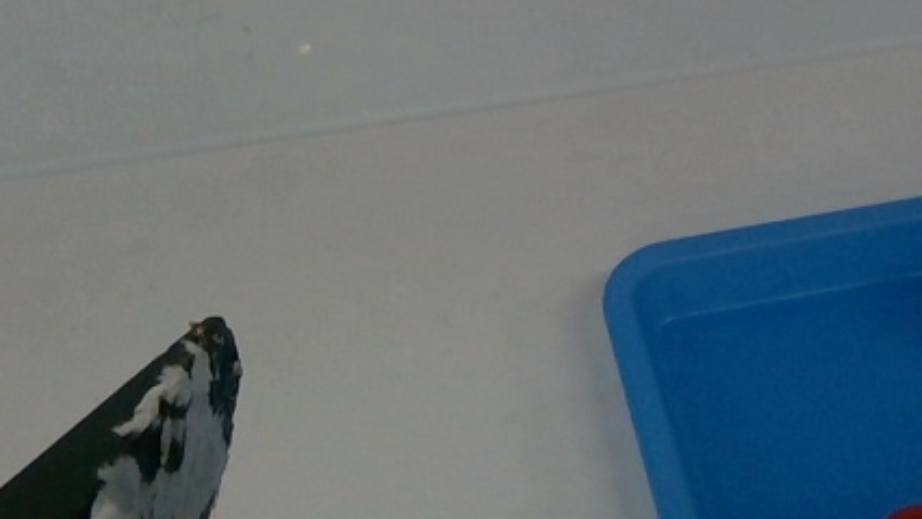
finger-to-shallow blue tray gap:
12 inches
